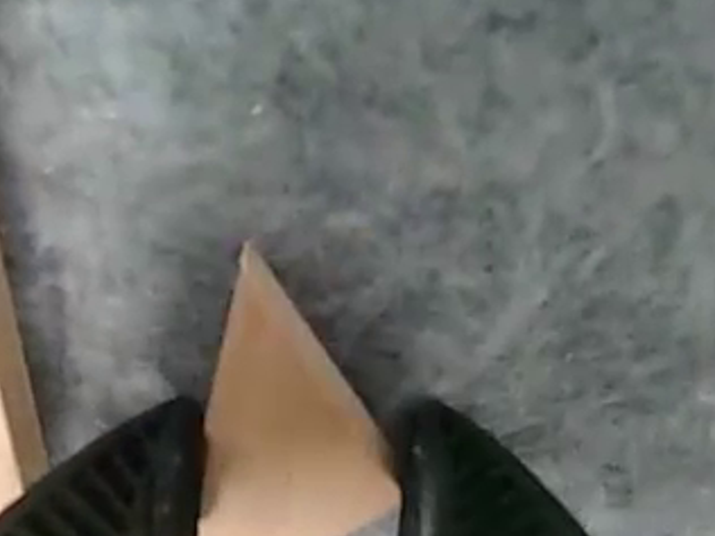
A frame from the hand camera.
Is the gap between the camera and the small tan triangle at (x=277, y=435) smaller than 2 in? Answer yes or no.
no

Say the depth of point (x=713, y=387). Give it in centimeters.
I'd estimate 12.0 cm.

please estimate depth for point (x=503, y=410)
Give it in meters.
0.121 m from the camera.

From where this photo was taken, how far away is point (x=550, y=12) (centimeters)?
Close to 10.6 cm.

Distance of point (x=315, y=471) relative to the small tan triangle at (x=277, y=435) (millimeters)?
About 6 mm, straight-line.

